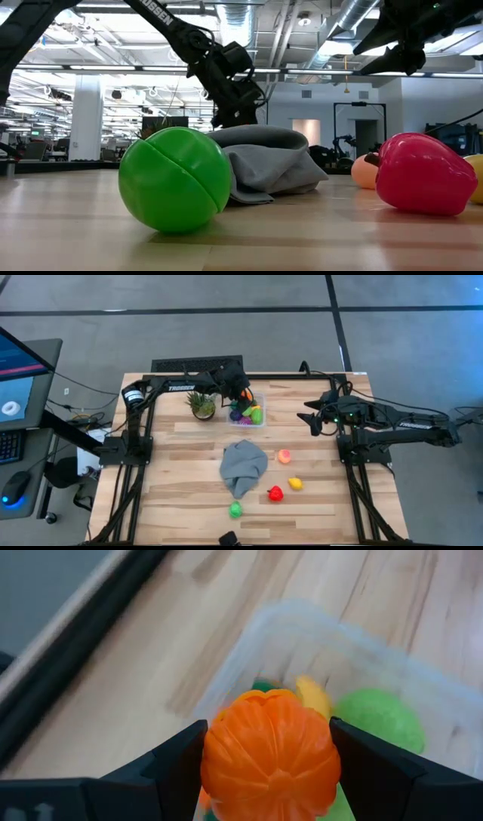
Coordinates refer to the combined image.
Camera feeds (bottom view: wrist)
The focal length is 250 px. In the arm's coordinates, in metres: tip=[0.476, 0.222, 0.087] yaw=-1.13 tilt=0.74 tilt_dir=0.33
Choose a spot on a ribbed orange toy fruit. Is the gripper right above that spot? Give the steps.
Ribbed orange toy fruit: pixel (272, 757)
Spot straight below the gripper: (266, 730)
Gap right in the image ≈ -0.004 m
Gap up in the image ≈ -0.015 m
Image right, in the arm's axes = (cos(yaw), sin(yaw)) = (cos(-1.13), sin(-1.13)) = (0.427, -0.904)
Image up, in the arm's axes = (-sin(yaw), cos(yaw)) = (0.904, 0.427)
Move = gap right × image right + gap up × image up = -0.004 × (0.427, -0.904) + (-0.015) × (0.904, 0.427) = (-0.015, -0.003) m
Target = tip + move = (0.476, 0.222) + (-0.015, -0.003) = (0.461, 0.219) m
Length of the move = √((-0.015)² + (-0.003)²) = 0.015 m
Lined up (within 0.02 m)? 0.015 < 0.02, so yes
